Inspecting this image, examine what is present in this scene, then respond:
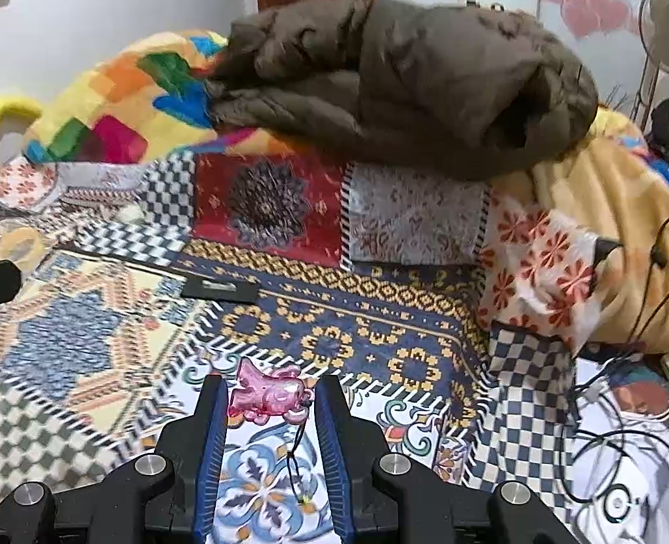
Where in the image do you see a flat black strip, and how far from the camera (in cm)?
(222, 291), 34.9 cm

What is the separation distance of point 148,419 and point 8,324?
0.216 meters

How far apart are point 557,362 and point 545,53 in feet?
1.134

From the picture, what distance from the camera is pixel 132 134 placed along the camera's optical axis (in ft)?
1.944

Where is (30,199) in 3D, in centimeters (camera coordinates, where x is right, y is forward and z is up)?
(-55.1, 57.5, 14.4)

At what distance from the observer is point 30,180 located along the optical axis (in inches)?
23.61

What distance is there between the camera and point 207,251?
0.393 m

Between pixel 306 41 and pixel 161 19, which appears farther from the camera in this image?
pixel 161 19

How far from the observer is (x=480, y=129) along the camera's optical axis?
28.1 cm

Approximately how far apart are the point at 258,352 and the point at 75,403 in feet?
0.516

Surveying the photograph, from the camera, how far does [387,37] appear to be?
0.329 m

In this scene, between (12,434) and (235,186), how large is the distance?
14.52 inches

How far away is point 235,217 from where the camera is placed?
0.489 metres

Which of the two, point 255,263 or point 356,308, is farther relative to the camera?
point 255,263

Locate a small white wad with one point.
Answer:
(131, 213)

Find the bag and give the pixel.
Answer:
(14, 244)

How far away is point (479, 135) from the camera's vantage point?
11.17 inches

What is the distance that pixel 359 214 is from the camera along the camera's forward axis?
428mm

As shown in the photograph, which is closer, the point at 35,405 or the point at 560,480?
the point at 35,405

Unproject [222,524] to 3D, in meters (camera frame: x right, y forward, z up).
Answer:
(-0.063, 0.206, -0.156)
